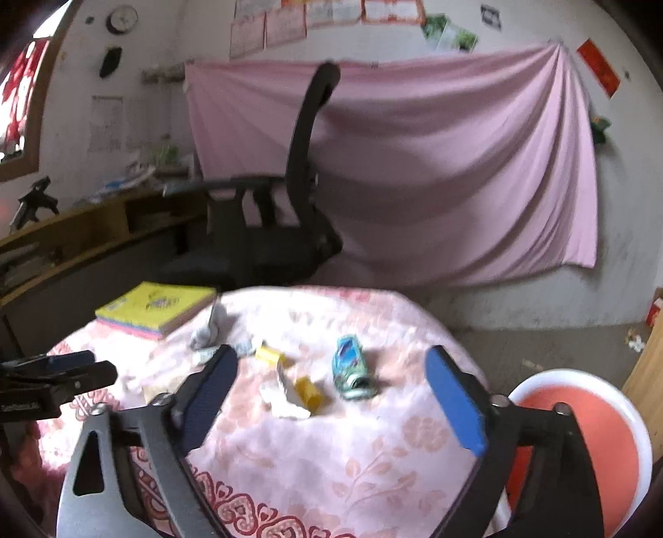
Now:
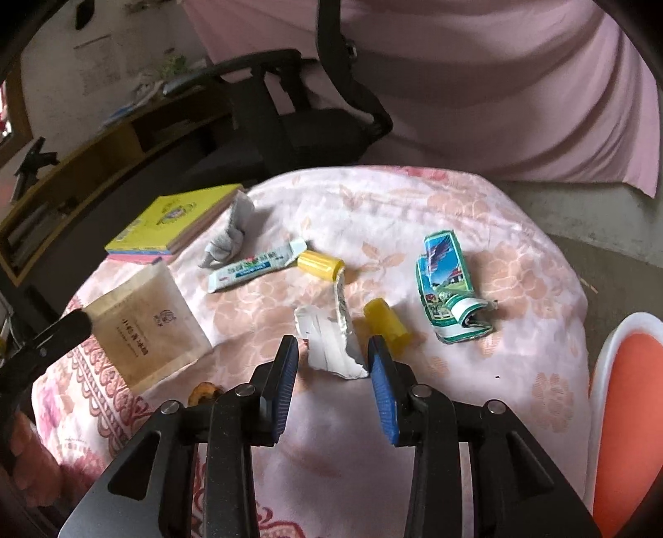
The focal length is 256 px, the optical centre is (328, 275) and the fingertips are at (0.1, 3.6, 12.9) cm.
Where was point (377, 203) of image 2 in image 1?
[312, 317]
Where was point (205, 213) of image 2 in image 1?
[188, 308]
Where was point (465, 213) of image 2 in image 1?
[372, 323]
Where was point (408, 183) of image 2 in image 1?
[335, 304]
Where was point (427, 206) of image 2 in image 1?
[345, 320]
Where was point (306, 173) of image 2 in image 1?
[265, 290]
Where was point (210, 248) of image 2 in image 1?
[195, 335]
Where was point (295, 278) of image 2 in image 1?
[253, 362]
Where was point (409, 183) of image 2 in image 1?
[335, 304]
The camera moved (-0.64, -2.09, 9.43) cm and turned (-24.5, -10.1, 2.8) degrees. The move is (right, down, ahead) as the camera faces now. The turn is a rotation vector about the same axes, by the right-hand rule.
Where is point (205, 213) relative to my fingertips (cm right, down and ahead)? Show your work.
Same point in image 1: (188, 308)
Lens distortion: too large to triangulate
Depth by eye ≈ 25.4 cm
Right of the camera ≈ -13.6 cm
Down from the camera ≈ -6.9 cm
From the fingertips = (right, down, depth) - fingertips = (-13.6, -6.9, 25.4) - (0.1, 3.6, 12.9) = (-13.7, -10.5, 12.5) cm
Between the fingers? no
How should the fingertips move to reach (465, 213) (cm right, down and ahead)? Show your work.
Same point in image 1: (372, 323)
Lens distortion: too large to triangulate
Depth by eye ≈ 17.0 cm
Right of the camera ≈ 10.5 cm
Down from the camera ≈ -4.8 cm
From the fingertips = (right, down, depth) - fingertips = (10.5, -4.8, 17.0) - (0.1, 3.6, 12.9) = (10.4, -8.4, 4.1) cm
Between the fingers? no
